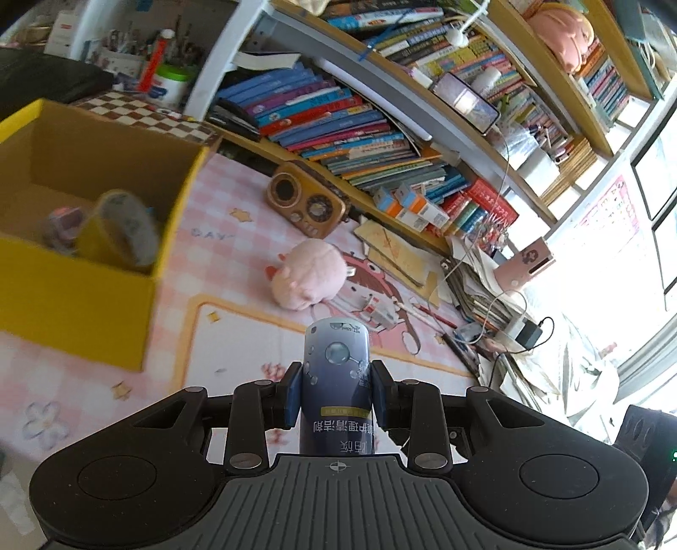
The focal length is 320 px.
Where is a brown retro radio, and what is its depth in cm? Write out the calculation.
Pixel: (299, 193)
Edges: (289, 220), (324, 177)
Apparent size = sqrt((324 - 289)^2 + (220 - 177)^2) = 55 px
Real size: about 9.1 cm
Distance from the camera = focal length * real size / apparent size = 320 * 9.1 / 55 = 52.9 cm
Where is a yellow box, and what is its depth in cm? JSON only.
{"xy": [111, 314], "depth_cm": 16.5}
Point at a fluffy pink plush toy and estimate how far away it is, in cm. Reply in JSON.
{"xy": [311, 276], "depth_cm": 35.5}
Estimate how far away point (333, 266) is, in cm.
38.3
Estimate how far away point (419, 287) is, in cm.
63.8
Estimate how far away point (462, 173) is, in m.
0.815
